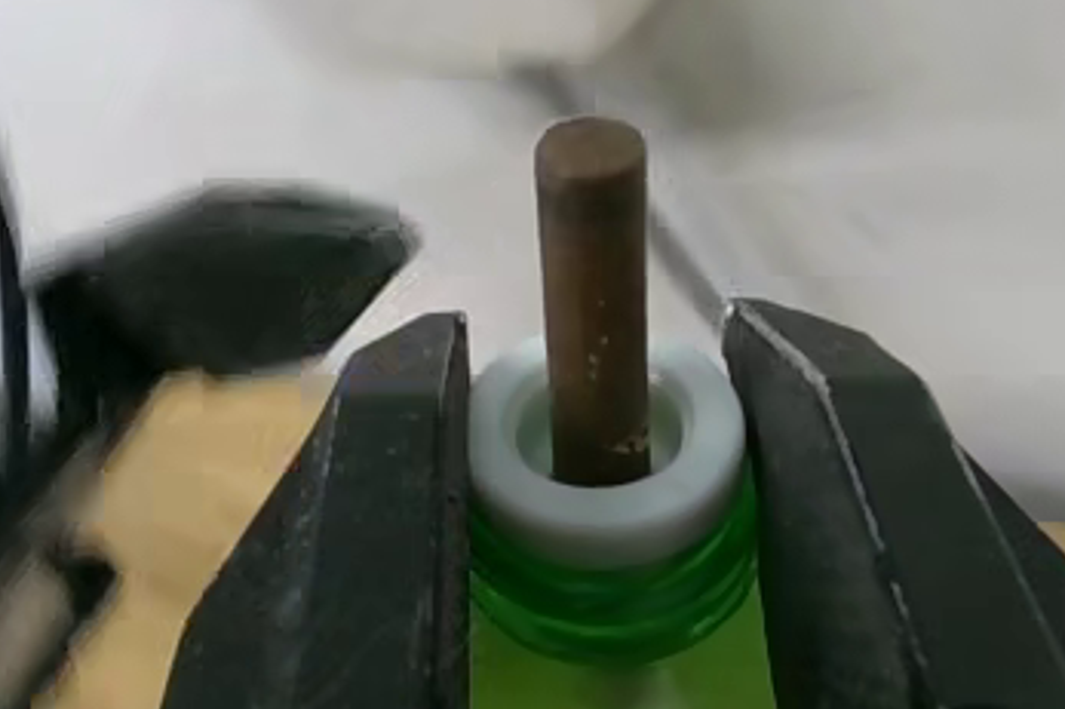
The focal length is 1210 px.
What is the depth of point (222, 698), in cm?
6.2
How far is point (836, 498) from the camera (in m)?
0.073
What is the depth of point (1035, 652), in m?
0.062
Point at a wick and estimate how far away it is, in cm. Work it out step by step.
Pixel: (590, 296)
Edge pixels: (590, 117), (595, 483)
Apparent size = √((595 − 590)² + (483 − 117)²) = 366 px
Actual size ≈ 2.6 cm
Distance from the camera = focal length × actual size ÷ apparent size = 1210 × 2.6 ÷ 366 = 8.6 cm
